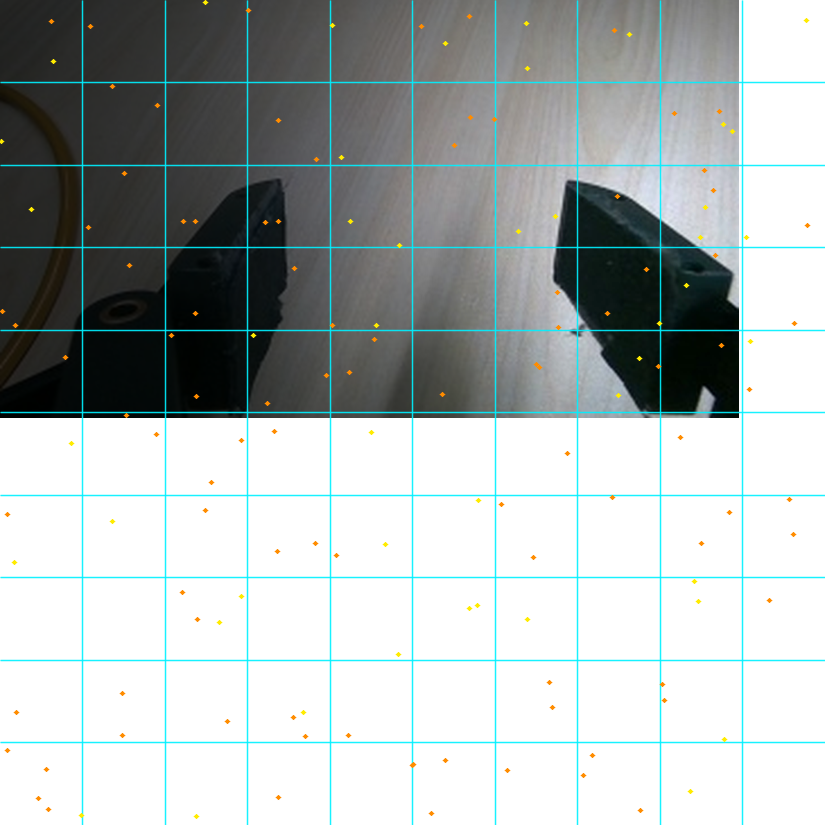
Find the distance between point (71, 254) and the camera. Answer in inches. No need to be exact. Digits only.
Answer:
6
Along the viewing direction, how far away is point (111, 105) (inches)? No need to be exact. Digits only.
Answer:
7
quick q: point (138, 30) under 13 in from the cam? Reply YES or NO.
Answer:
YES.
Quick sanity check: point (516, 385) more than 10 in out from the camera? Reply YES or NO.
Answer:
NO.
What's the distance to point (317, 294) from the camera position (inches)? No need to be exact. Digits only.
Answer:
6
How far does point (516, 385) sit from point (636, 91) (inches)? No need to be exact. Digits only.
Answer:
5
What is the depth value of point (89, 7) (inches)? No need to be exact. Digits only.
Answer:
8
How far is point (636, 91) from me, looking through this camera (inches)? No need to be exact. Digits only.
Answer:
7
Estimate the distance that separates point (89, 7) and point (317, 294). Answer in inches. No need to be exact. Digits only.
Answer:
7
